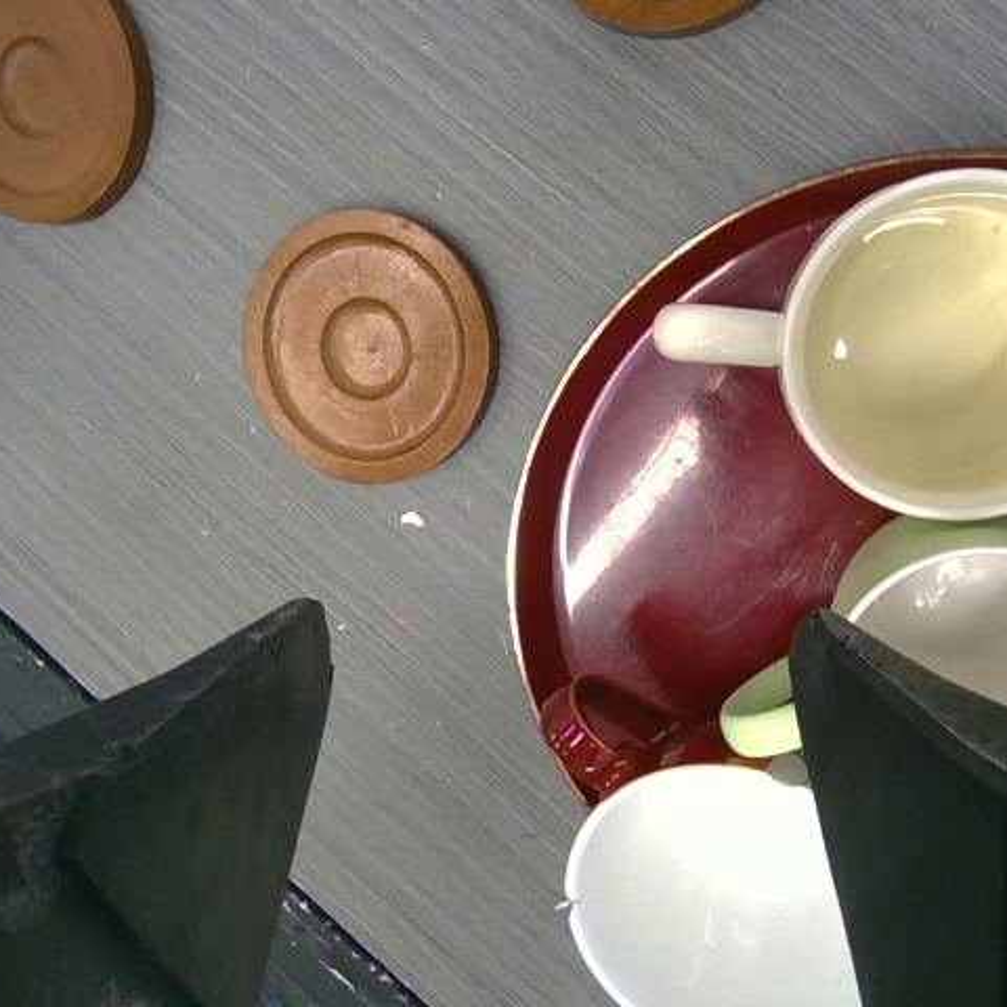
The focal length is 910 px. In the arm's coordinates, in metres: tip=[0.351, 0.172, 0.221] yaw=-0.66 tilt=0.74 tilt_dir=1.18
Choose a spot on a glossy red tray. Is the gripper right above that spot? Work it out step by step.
Glossy red tray: at (689, 529)
Spot straight below the gripper: (697, 475)
Error right in the image ≈ -0.003 m
Error up in the image ≈ -0.022 m
Image right, in the arm's axes = (cos(yaw), sin(yaw)) = (cos(-0.66), sin(-0.66)) = (0.790, -0.613)
Image up, in the arm's axes = (-sin(yaw), cos(yaw)) = (0.613, 0.790)
Move = error right * image right + error up * image up = -0.003 * (0.790, -0.613) + (-0.022) * (0.613, 0.790) = (-0.016, -0.016) m
New position = tip + move = (0.351, 0.172) + (-0.016, -0.016) = (0.335, 0.156) m
Distance to move = sqrt((-0.016)^2 + (-0.016)^2) = 0.023 m
Lined up (within 0.02 m)? 0.023 >= 0.02, so no
